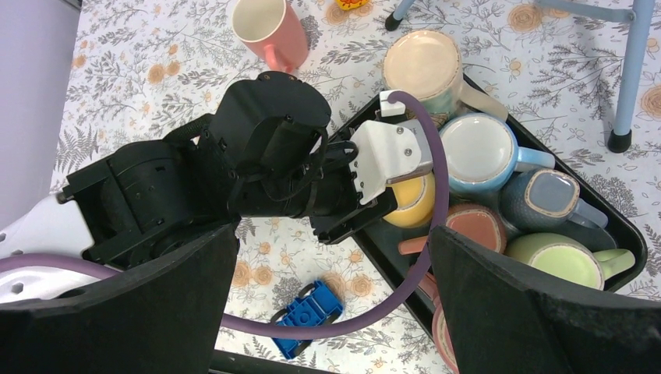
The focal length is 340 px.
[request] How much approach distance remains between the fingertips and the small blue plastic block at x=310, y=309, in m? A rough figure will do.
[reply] 0.08 m
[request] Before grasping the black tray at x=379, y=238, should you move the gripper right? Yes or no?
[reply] yes
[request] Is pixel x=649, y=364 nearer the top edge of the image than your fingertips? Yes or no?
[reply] no
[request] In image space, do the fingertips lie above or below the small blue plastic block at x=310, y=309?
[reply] above
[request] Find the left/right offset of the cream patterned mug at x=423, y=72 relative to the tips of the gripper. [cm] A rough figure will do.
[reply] 9 cm right
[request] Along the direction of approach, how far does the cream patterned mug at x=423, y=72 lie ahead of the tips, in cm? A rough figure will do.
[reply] 21 cm
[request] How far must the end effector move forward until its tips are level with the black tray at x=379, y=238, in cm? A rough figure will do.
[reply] 16 cm
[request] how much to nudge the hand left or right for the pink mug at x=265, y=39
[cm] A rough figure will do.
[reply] 9 cm left
